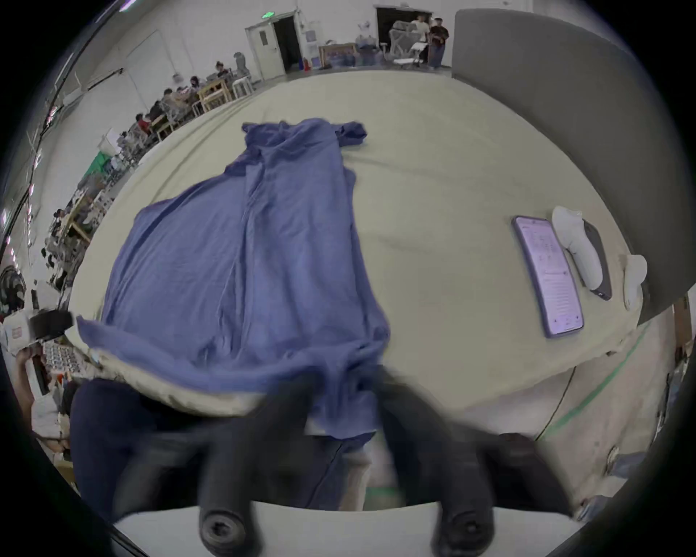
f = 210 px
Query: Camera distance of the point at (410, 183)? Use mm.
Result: The depth is 253 millimeters.
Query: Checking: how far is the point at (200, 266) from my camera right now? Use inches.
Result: That's 8.7 inches.
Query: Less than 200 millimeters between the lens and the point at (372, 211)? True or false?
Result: False
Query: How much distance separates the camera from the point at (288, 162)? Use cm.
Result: Approximately 29.2 centimeters.
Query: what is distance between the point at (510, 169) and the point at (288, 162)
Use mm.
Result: It's about 394 millimeters.
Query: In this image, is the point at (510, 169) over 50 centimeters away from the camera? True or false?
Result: False
